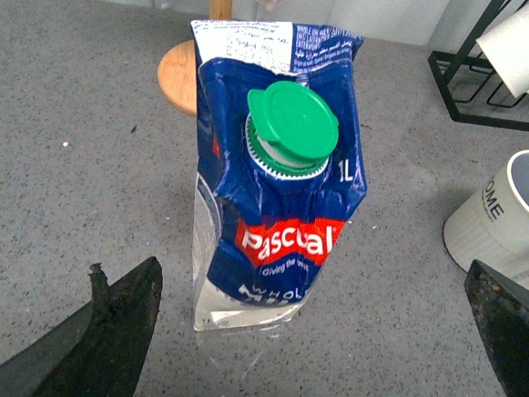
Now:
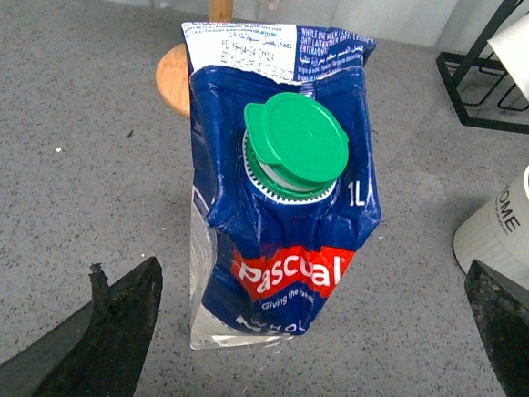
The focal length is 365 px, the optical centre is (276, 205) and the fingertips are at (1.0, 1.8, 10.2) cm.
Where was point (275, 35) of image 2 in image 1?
[273, 31]
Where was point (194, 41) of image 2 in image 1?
[202, 37]
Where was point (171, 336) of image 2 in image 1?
[175, 318]
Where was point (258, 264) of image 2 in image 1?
[259, 231]
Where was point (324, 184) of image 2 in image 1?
[317, 161]
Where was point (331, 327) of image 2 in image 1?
[327, 310]
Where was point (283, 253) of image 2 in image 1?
[281, 225]
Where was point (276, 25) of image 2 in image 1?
[274, 23]
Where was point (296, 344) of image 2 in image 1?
[293, 326]
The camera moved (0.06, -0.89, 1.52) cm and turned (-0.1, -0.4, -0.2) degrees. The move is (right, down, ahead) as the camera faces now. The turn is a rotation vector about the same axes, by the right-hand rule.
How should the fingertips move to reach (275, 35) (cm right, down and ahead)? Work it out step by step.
Same point in image 1: (273, 31)
Lens distortion: small
Without the rotation = (273, 31) rotated by (0.1, 0.4, 0.2) degrees = (276, 30)
Disparity in y = 30 - 35 = -5 px, too small to triangulate
Depth ~ 12.1 cm
Right of the camera = (x - centre x) * depth / focal length = (275 - 276) * 12.1 / 365 = 0.0 cm
Down from the camera = (y - centre y) * depth / focal length = (35 - 205) * 12.1 / 365 = -5.6 cm
Offset = (right, down, depth) - fingertips = (0.0, -5.6, 12.1) - (1.0, 1.8, 10.2) = (-1.0, -7.4, 1.9) cm
If I closed now, would that point be between the fingertips? no
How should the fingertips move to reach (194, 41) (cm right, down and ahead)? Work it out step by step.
Same point in image 1: (202, 37)
Lens distortion: small
Without the rotation = (202, 37) rotated by (0.1, 0.4, 0.2) degrees = (205, 36)
Disparity in x = 205 - 194 = 11 px
Pixels from centre = 205 - 276 = -71 px
Depth = (focal length * move right - pixels from centre * move ahead) / disparity = (365 * 0.06 - (-71) * 1.52) / 11 = (21.9 - (-107.92)) / 11 = 129.82 / 11 = 11.8 cm
Right of the camera = (x - centre x) * depth / focal length = (194 - 276) * 11.8 / 365 = -2.7 cm
Down from the camera = (y - centre y) * depth / focal length = (41 - 205) * 11.8 / 365 = -5.3 cm
Offset = (right, down, depth) - fingertips = (-2.7, -5.3, 11.8) - (1.0, 1.8, 10.2) = (-3.7, -7.1, 1.6) cm
If I closed now, would that point be between the fingertips? no
